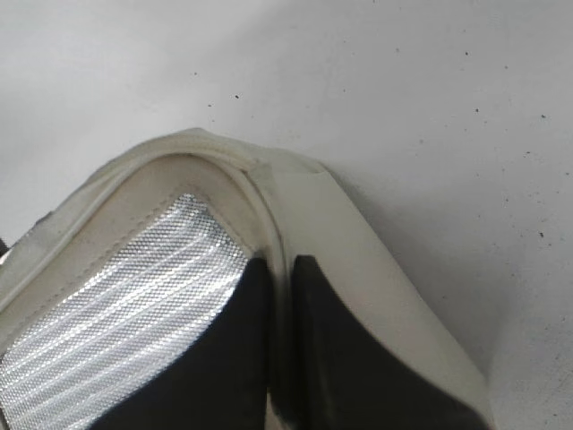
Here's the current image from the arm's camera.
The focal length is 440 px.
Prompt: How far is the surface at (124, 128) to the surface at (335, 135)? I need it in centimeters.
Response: 14.0

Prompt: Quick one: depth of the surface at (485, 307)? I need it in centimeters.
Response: 22.7

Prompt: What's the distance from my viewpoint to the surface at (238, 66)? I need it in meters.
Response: 0.266

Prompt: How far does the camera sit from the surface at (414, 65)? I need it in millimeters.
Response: 236

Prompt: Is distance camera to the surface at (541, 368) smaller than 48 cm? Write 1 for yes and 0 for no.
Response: 1

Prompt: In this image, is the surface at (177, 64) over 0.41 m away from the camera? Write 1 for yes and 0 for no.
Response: 0

